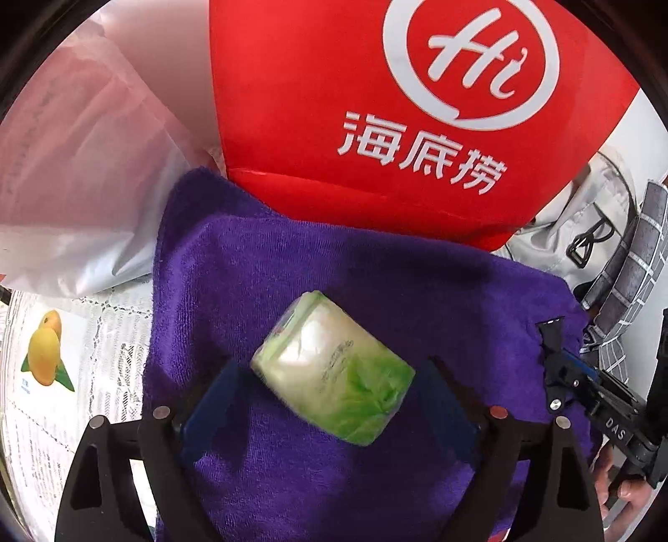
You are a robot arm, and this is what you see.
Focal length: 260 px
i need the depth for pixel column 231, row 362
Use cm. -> 10.1 cm.
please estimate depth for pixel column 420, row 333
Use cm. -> 16.6 cm.
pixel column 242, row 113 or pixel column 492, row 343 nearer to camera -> Pixel column 242, row 113.
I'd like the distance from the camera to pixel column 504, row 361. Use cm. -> 17.1 cm.
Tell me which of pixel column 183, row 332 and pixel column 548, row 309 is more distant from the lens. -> Pixel column 548, row 309.
